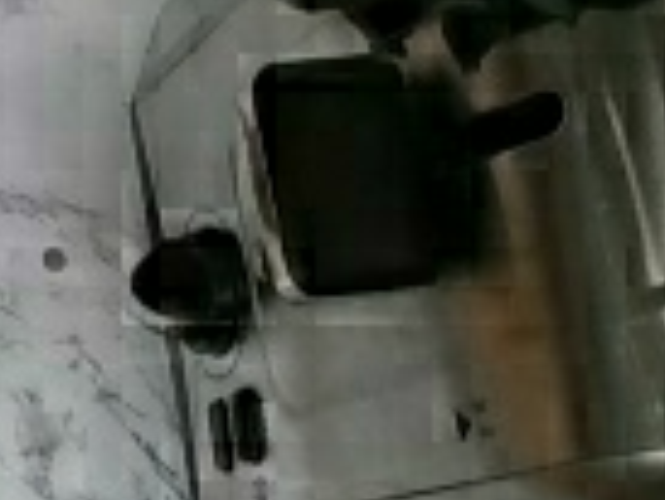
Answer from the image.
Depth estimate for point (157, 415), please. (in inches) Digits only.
14.8

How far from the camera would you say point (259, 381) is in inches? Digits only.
12.4

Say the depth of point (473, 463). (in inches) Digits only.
9.8

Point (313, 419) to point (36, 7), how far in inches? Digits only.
6.0

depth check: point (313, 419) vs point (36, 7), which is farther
point (36, 7)

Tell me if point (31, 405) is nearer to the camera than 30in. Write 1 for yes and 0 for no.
1

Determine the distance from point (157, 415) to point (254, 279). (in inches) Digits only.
3.0

